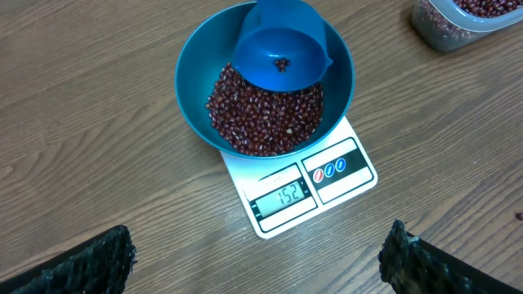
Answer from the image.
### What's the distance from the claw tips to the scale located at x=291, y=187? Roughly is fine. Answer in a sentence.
The Euclidean distance from the gripper fingertips to the scale located at x=291, y=187 is 21cm.

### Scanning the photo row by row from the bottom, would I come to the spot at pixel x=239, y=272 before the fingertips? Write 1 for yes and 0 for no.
1.

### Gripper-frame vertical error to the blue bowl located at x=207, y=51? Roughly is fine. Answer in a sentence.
For the arm to point straight at the blue bowl located at x=207, y=51, its up/down shift in gripper coordinates is 4cm up.

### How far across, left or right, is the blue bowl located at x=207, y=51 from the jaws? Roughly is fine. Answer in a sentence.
The arm's lateral step to align the jaws with the blue bowl located at x=207, y=51 is 6cm left.

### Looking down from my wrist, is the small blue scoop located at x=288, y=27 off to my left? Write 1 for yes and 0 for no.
0

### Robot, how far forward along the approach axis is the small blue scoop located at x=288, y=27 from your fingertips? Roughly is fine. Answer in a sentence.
The forward offset of the small blue scoop located at x=288, y=27 from the gripper's fingertips along the gripper's pointing direction is 17cm.

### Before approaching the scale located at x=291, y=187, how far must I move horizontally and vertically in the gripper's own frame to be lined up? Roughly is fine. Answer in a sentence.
Aligning the claw with the scale located at x=291, y=187 in the gripper's own frame takes 3cm right and 10cm down.

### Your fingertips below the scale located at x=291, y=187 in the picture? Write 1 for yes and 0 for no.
1.

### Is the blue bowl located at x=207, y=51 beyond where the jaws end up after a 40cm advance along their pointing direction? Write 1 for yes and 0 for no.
0

